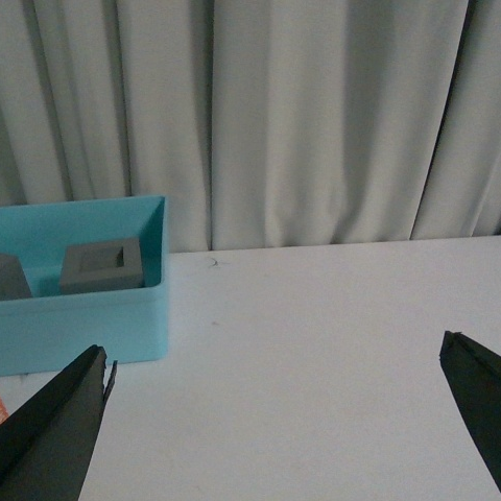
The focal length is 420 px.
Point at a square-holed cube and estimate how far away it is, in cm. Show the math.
Position in the image: (99, 266)
Edges: (62, 270), (141, 261)
Size in pixels = sqrt((141 - 62)^2 + (270 - 261)^2) = 80 px
Physical size: about 8.8 cm
Distance = focal length * physical size / size in pixels = 420 * 8.8 / 80 = 46.2 cm
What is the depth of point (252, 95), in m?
0.52
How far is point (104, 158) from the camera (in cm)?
56.2
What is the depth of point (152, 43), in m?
0.49
